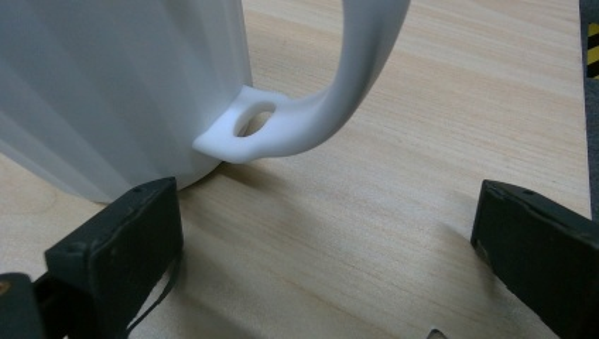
camera depth of the white handle at (x=332, y=112)	0.06 metres.
farthest of the surface at (x=113, y=208) and the surface at (x=435, y=222)	The surface at (x=435, y=222).
the surface at (x=376, y=242)-the surface at (x=280, y=149) closer to camera	The surface at (x=280, y=149).
the surface at (x=377, y=238) observed depth	0.10 metres.
Euclidean distance the white handle at (x=332, y=112) to the surface at (x=377, y=238)	0.06 metres.
